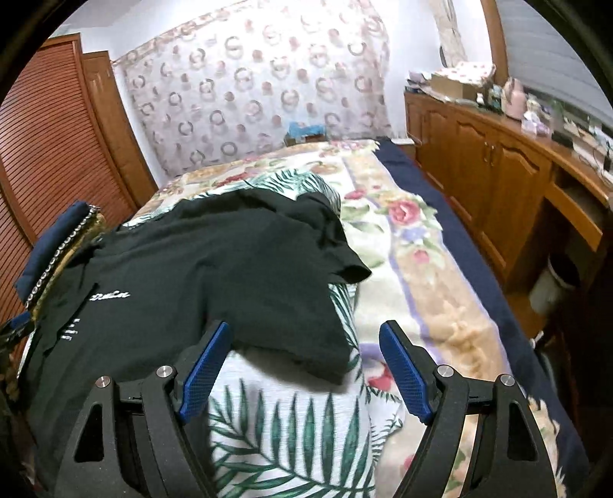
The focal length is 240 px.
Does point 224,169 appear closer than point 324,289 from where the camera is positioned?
No

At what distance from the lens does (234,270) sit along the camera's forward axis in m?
0.18

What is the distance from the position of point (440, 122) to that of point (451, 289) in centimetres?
129.5

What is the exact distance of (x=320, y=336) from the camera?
0.14 m

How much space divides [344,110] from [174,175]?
161.7cm

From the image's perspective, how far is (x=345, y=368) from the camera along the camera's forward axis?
124 mm

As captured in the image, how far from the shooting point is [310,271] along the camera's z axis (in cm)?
17.3

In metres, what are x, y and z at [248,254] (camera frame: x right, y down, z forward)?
(-0.044, -0.009, 0.189)

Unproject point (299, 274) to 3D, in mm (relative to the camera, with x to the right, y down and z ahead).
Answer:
(-4, 6, 171)

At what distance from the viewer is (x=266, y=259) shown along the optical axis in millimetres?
184

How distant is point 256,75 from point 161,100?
33.55 inches

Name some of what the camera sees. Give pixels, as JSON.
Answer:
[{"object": "bed", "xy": [421, 290]}]

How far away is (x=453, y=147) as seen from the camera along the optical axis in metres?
1.09

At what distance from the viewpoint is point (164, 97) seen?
1415 millimetres

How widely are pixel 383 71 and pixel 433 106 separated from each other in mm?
539

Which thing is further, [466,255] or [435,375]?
[466,255]

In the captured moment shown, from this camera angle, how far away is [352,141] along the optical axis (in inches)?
47.13

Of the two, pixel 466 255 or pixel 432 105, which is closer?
pixel 466 255
